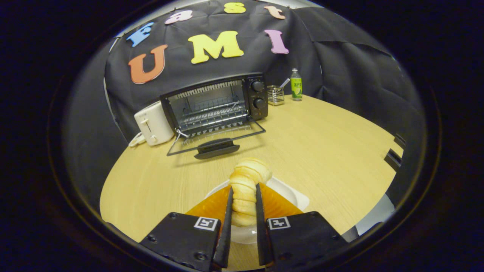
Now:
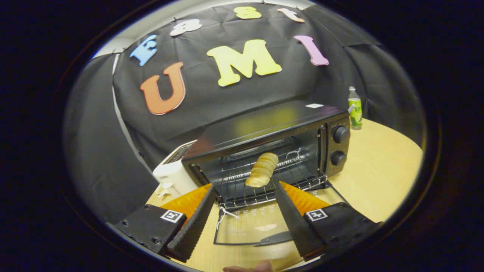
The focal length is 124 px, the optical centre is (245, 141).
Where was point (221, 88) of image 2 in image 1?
[192, 65]
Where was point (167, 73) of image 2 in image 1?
[153, 53]
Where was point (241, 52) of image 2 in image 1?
[215, 39]
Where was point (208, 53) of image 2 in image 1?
[189, 39]
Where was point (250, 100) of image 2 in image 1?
[212, 75]
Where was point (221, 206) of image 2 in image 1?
[177, 129]
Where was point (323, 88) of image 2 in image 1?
[277, 71]
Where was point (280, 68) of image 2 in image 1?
[242, 53]
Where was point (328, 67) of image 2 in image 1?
[288, 56]
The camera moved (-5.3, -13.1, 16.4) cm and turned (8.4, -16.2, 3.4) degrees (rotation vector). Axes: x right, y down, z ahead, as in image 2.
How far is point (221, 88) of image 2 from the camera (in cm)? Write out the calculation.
Same point in image 1: (192, 65)
Lens distortion: too large to triangulate
Depth ~ 55.0 cm
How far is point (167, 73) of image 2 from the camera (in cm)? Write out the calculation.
Same point in image 1: (153, 53)
Lens distortion: too large to triangulate
Depth ~ 49.1 cm
